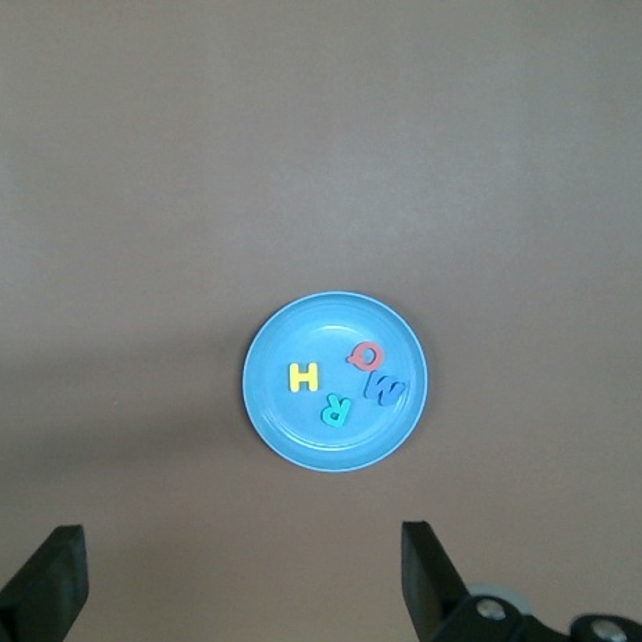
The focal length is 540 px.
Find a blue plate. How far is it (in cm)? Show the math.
Position in the image: (334, 368)
Endpoints: (243, 382), (426, 382)
Apparent size = 426 - 243 = 183 px
Actual size: about 19.6 cm
Depth = focal length * actual size / apparent size = 540 * 19.6 / 183 = 57.8 cm
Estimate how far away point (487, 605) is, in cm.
10.4
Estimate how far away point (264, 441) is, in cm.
60.6
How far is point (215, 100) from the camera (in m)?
0.559
